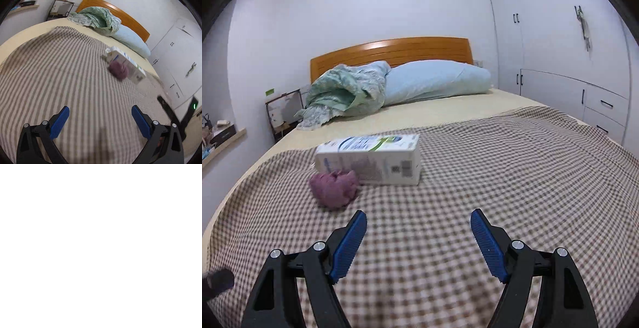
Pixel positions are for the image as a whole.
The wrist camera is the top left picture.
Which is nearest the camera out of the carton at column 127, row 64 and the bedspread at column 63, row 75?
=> The bedspread is nearer the lens.
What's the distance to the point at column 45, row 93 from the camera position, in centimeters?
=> 13.0 centimeters from the camera.
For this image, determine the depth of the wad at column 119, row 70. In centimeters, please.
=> The wad at column 119, row 70 sits about 26.6 centimeters away.
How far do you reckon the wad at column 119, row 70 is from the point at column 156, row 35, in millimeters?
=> Best guess: 2272 millimeters.
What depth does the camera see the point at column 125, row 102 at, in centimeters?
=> Around 23.7 centimeters.
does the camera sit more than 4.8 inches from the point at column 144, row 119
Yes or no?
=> no
